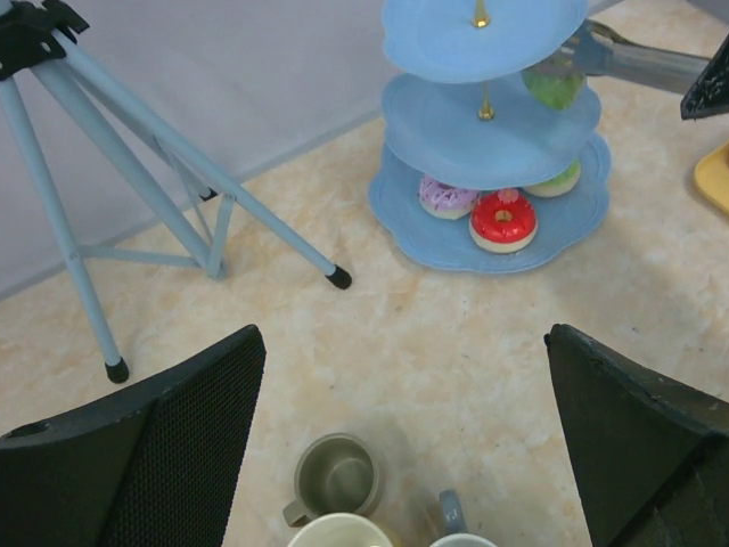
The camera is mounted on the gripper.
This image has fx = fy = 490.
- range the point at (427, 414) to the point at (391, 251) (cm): 18.1
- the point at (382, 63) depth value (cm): 63.4
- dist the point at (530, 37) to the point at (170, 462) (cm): 36.5
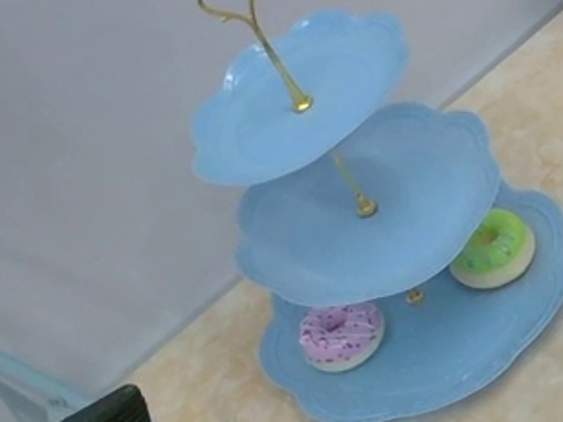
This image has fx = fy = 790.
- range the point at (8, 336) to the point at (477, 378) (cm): 41.6
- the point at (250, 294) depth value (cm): 74.3
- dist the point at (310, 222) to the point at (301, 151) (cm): 11.5
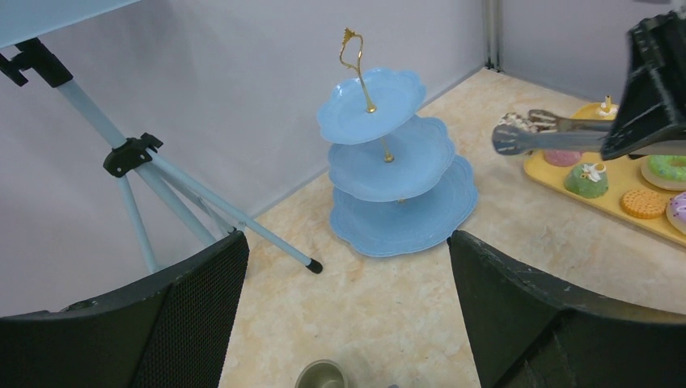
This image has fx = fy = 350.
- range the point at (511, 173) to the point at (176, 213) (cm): 53.9
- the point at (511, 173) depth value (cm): 59.7
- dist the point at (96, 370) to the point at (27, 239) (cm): 69.5
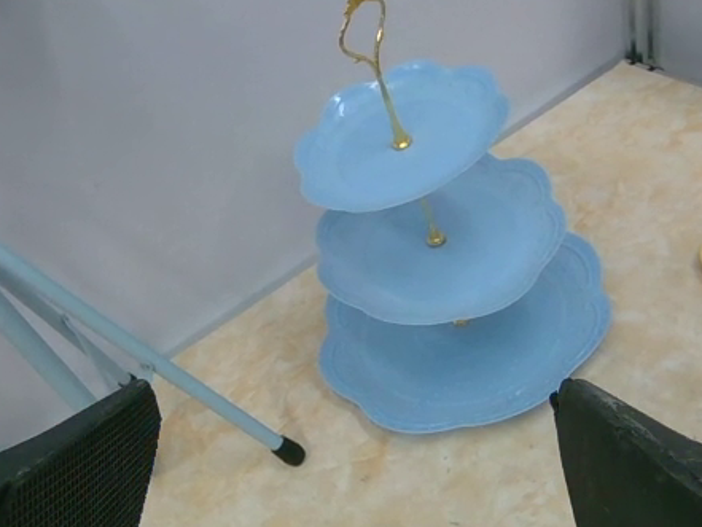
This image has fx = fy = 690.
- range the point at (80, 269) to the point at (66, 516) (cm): 61.3
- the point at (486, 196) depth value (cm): 57.1
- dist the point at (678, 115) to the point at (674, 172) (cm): 10.1
